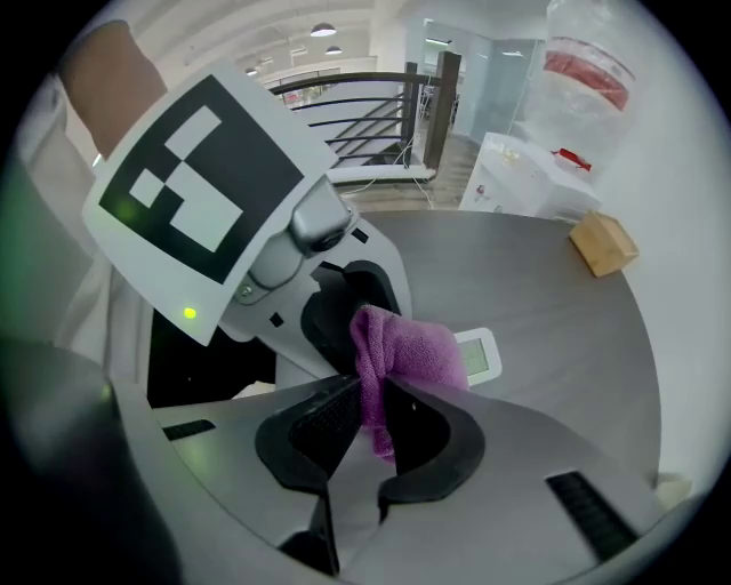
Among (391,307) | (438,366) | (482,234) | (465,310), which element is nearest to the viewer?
(438,366)

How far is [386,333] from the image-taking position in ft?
0.334

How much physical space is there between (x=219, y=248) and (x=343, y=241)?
0.250 feet

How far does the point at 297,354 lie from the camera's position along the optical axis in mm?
117

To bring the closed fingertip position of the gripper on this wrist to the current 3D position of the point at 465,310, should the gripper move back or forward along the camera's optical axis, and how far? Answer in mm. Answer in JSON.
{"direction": "forward", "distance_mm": 75}

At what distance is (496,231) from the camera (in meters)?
0.242

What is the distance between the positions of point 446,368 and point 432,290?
11.7 centimetres

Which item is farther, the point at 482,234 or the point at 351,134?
the point at 351,134

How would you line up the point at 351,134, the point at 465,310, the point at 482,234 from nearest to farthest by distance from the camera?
1. the point at 465,310
2. the point at 482,234
3. the point at 351,134

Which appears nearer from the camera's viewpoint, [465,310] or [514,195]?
[465,310]

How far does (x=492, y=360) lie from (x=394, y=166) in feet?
6.622

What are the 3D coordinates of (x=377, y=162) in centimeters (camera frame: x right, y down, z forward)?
(7.4, -147.6, 175.7)

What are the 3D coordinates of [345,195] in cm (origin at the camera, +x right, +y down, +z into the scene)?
(-25.4, -92.1, 158.0)

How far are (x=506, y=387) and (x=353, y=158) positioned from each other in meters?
2.307

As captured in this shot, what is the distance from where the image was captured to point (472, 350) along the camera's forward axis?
0.160 m

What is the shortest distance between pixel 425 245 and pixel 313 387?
0.218m

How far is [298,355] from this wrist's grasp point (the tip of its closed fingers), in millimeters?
48

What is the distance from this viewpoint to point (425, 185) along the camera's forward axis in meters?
1.635

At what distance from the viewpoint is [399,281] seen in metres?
0.142

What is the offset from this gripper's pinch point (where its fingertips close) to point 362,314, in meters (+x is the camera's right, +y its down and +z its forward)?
(0.002, -0.036, 0.002)

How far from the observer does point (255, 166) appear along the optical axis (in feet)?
0.185

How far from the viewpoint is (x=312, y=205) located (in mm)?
79

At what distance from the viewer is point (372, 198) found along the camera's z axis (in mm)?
1546

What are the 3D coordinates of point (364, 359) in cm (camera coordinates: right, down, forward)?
(-0.4, 4.0, 9.4)

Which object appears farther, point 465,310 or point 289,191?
point 465,310

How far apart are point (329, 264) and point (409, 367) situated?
8.5cm

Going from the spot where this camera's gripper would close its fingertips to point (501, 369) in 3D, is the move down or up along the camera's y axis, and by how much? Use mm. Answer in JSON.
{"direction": "down", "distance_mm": 33}
